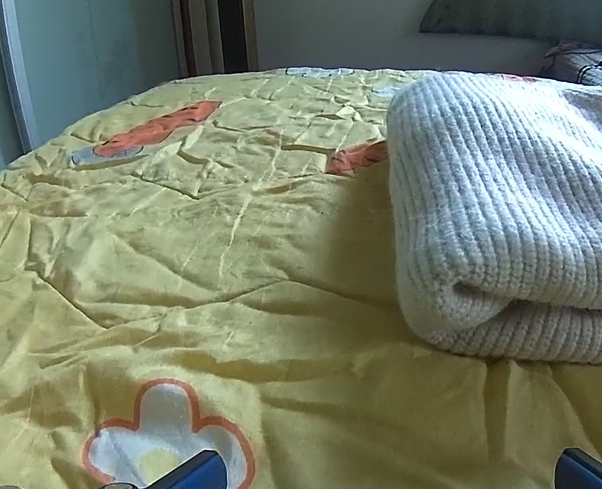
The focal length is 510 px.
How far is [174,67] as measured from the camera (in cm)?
150.0

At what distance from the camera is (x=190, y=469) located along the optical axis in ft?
0.398

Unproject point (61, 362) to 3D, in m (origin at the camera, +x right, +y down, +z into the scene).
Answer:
(-0.105, 0.046, 0.200)

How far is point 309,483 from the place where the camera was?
0.468ft

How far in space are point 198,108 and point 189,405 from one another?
1.588 feet

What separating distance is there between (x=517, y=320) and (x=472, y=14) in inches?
54.66

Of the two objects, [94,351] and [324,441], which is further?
[94,351]

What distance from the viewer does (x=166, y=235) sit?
30.2 centimetres

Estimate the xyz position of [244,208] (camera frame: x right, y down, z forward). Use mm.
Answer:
(-36, -23, 320)

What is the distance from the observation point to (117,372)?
0.607 ft

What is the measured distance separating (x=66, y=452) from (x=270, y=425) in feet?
0.253

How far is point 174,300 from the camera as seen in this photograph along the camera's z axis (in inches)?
9.44

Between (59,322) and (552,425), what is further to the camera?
(59,322)

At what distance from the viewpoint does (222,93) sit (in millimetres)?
657

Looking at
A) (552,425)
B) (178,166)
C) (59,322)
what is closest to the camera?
(552,425)

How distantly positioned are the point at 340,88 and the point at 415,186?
1.503 ft

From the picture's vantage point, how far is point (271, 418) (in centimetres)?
16.8

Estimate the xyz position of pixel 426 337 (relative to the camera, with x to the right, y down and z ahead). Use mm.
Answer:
(46, 34, 184)

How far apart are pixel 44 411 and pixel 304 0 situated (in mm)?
1447

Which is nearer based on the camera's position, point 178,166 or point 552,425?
point 552,425

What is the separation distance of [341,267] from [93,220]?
185mm

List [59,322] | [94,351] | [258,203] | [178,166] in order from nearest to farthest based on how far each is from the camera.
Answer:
[94,351] < [59,322] < [258,203] < [178,166]

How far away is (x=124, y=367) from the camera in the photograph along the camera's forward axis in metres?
0.186
